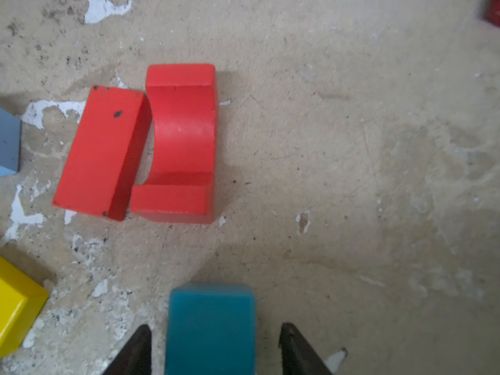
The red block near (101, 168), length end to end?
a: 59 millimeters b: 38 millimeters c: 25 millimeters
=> a
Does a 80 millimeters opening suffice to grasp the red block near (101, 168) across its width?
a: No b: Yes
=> b
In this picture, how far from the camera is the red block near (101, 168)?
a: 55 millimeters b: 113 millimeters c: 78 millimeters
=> b
